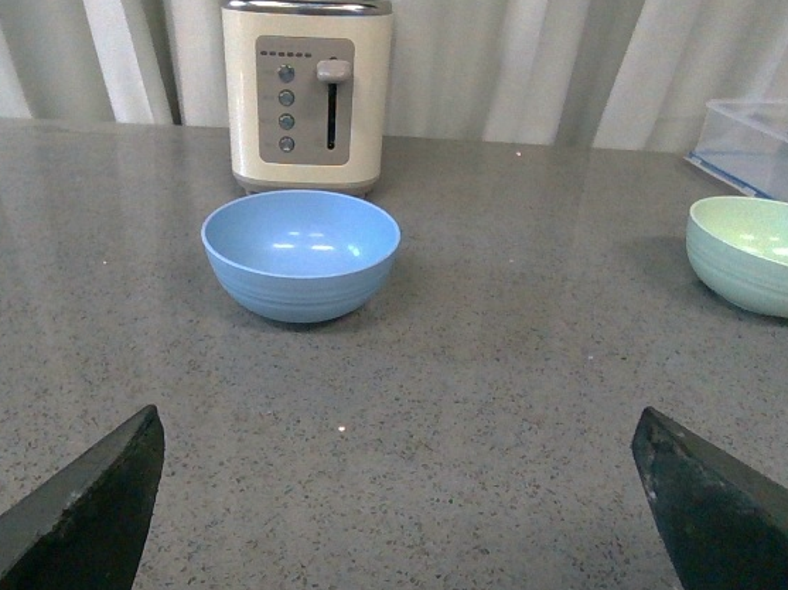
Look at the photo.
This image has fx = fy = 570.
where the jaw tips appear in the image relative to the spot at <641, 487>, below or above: above
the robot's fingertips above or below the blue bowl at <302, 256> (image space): below
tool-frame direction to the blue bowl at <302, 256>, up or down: down
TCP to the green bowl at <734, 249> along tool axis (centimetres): 28.0
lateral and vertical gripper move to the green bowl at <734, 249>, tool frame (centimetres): 26.7 right, 9.0 down
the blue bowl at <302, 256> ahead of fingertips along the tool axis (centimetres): 32.1
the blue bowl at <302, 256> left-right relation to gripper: left
